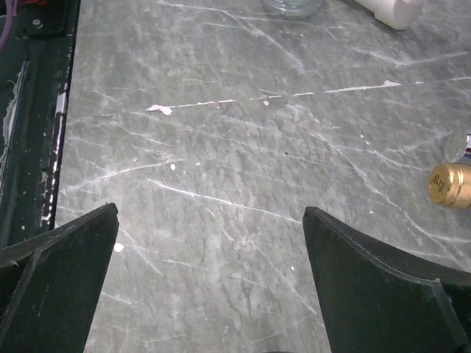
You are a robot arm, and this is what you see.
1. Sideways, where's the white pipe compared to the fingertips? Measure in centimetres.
Right 24.1 cm.
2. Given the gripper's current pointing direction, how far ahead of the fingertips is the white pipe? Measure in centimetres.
35.3 cm.
